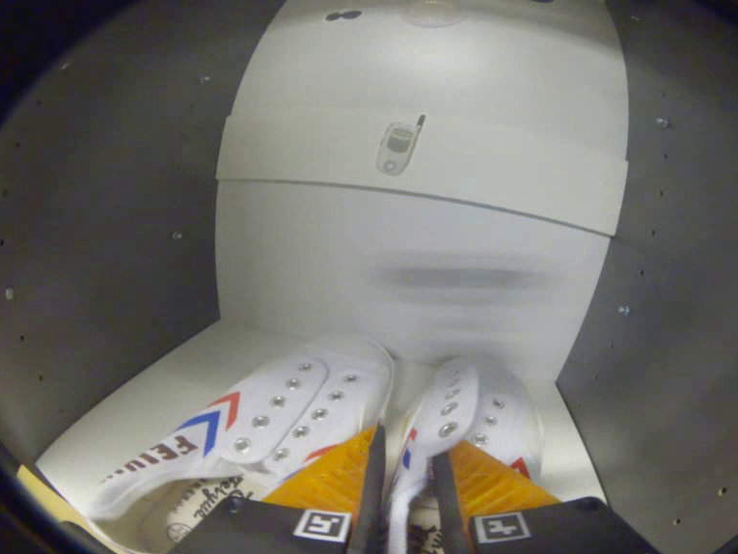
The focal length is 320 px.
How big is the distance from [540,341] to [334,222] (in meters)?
0.203

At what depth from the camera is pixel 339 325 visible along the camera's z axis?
276mm

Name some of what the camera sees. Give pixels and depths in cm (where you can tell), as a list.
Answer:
- back wall (415, 264): 24.2 cm
- shoe cabinet (85, 236)
- small metal fitting (398, 147): 21.9 cm
- cabinet floor (134, 408)

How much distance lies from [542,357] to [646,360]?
123 millimetres

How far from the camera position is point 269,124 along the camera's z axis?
0.782 ft

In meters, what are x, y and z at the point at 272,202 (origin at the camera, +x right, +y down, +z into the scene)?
(-0.084, -0.074, 0.257)

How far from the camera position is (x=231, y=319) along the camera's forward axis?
1.016 feet

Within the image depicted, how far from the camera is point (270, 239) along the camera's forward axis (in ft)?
0.879

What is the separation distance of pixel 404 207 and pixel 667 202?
18.2cm

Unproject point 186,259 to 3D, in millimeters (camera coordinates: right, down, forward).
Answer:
(-168, -23, 256)

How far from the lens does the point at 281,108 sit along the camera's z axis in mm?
232

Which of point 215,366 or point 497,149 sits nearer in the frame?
point 497,149

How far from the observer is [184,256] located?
253mm

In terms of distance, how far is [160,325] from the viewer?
0.230 meters

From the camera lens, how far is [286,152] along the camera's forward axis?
24.2cm

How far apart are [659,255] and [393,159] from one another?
0.195 metres

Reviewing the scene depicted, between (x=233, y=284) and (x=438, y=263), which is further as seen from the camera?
(x=233, y=284)

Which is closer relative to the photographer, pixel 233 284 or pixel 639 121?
pixel 639 121
